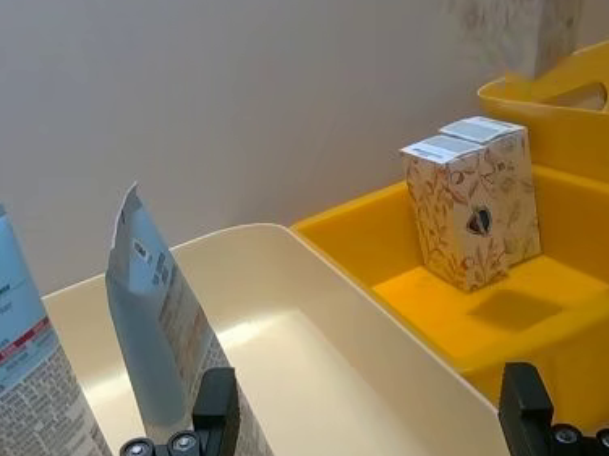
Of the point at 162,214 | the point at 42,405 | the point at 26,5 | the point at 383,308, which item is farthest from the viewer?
the point at 162,214

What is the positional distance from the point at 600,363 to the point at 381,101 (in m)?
0.278

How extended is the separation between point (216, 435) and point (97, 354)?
0.333 m

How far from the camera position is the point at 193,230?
475 mm

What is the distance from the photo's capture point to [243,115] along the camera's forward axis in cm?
46.5

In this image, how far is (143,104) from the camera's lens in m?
0.443

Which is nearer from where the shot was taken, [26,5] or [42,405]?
[42,405]

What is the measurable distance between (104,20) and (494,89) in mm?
294

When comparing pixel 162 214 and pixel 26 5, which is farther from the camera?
pixel 162 214

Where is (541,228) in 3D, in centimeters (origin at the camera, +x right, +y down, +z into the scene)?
(17.2, 0.1, 45.1)

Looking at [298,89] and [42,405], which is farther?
[298,89]

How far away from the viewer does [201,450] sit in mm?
154

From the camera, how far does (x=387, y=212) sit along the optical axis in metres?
0.482

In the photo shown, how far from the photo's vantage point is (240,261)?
18.84 inches

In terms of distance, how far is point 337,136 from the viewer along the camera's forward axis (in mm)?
490

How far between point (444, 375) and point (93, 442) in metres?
0.164

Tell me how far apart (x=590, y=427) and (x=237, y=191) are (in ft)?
0.948

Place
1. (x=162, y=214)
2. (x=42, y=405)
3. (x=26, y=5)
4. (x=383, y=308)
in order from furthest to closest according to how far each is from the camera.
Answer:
(x=162, y=214), (x=26, y=5), (x=383, y=308), (x=42, y=405)

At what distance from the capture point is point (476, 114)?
520 millimetres

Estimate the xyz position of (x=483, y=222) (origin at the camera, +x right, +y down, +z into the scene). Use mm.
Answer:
(121, -4, 426)

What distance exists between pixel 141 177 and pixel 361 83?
0.175m

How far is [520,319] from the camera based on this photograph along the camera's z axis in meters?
0.398

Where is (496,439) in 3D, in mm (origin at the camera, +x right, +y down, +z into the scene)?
(68, 75, 217)
